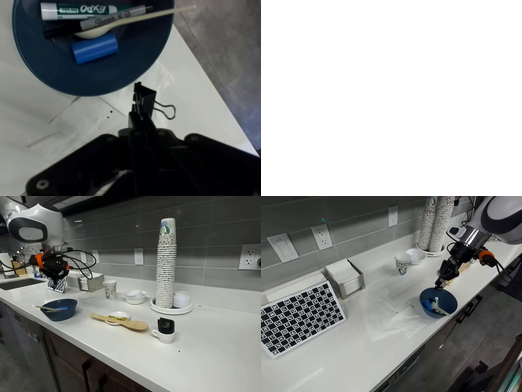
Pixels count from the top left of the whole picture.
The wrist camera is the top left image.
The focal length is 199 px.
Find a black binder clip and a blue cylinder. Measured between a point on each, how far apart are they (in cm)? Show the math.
Black binder clip: at (149, 99), depth: about 16.3 cm
Blue cylinder: at (94, 49), depth: about 27.1 cm
Gap in the image plane: about 8.4 cm
Depth gap = 27.1 - 16.3 = 10.8 cm
Straight-line distance = sqrt(gap in the image plane^2 + depth gap^2) = sqrt(8.4^2 + 10.8^2) = 13.7 cm
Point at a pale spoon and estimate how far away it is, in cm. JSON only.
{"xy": [93, 33], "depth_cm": 25.2}
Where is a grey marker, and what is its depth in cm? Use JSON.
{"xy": [118, 16], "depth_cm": 24.2}
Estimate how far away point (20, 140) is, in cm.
39.0
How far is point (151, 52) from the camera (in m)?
0.27
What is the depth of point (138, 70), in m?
0.28
